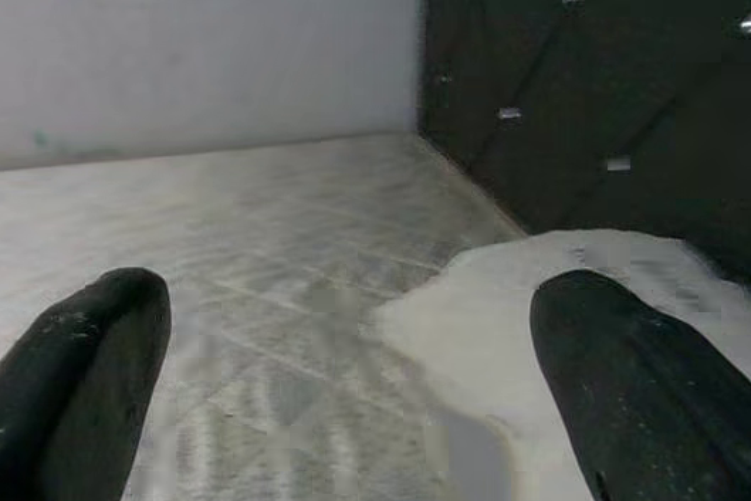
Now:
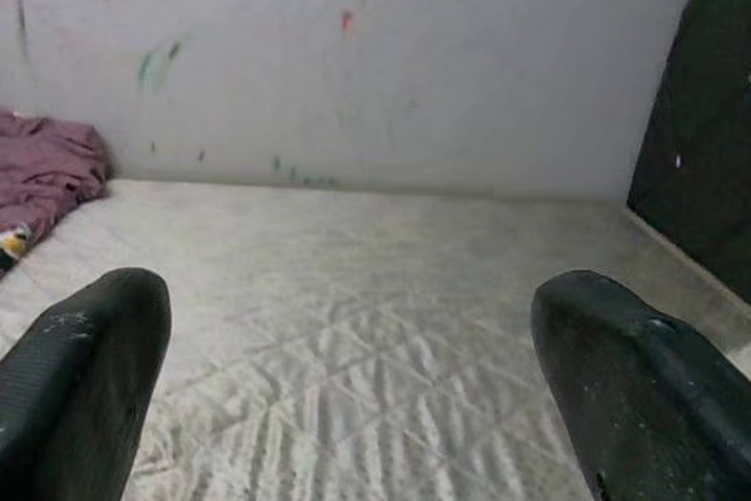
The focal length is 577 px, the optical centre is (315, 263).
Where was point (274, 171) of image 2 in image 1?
[38, 148]
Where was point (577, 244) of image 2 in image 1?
[354, 180]
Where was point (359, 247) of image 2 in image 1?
[114, 221]
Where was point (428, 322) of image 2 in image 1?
hidden
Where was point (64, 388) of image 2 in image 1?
on the gripper
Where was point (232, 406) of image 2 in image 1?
out of view
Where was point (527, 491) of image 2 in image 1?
[208, 477]
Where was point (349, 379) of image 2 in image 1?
hidden
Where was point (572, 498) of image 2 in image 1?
[258, 474]
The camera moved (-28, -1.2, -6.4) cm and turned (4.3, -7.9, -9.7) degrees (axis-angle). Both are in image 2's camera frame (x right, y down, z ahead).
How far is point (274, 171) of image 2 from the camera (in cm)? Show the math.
In image 1: (38, 148)
Lens distortion: small
Without the rotation = (38, 148) rotated by (-4.3, 7.9, 9.7) degrees = (151, 162)
Shift in x = 151 − 274 = -123 px
Pixels from centre = 151 − 315 = -164 px
Depth = (focal length × move right − pixels from centre × move ahead) ÷ shift = (577 × (-28) − (-164) × (-6.4)) ÷ (-123) = (-16156 − 1049.6) ÷ (-123) = -17205.6 ÷ (-123) = 139.9 cm
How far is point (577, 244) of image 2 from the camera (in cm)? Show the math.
In image 1: (354, 180)
Lens distortion: small
Without the rotation = (354, 180) rotated by (-4.3, 7.9, 9.7) degrees = (444, 237)
Shift in x = 444 − 577 = -133 px
Pixels from centre = 444 − 315 = 129 px
Depth = (focal length × move right − pixels from centre × move ahead) ÷ shift = (577 × (-28) − 129 × (-6.4)) ÷ (-133) = (-16156 − (-825.6)) ÷ (-133) = -15330.4 ÷ (-133) = 115.3 cm
